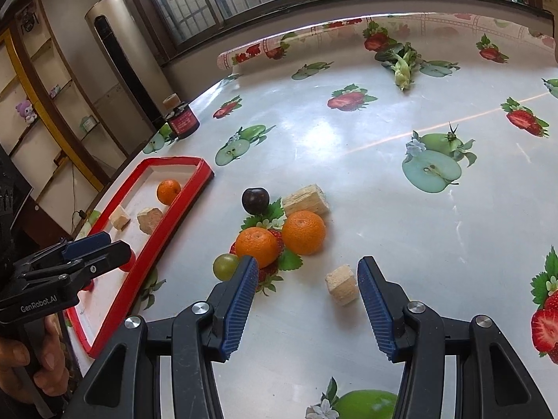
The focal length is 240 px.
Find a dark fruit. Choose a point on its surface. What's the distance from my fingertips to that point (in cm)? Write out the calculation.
Where the fingertips would meet: pixel (308, 265), depth ~ 12.9 cm
Dark fruit: pixel (255, 198), depth ~ 22.9 cm
Ahead = object depth - fingertip depth = 22.9 - 12.9 = 10.0 cm
Right of the fingertips ~ -5.0 cm
Down from the fingertips ~ -3.7 cm
Distance = sqrt(ahead**2 + right**2 + down**2) = sqrt(10.0**2 + (-5.0)**2 + (-3.7)**2) = 11.8 cm
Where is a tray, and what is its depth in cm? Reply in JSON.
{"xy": [134, 191], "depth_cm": 37.1}
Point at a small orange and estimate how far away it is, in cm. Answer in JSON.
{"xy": [169, 188], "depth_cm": 28.3}
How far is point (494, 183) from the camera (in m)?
0.18
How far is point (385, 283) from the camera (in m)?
0.10
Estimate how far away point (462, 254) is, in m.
0.15
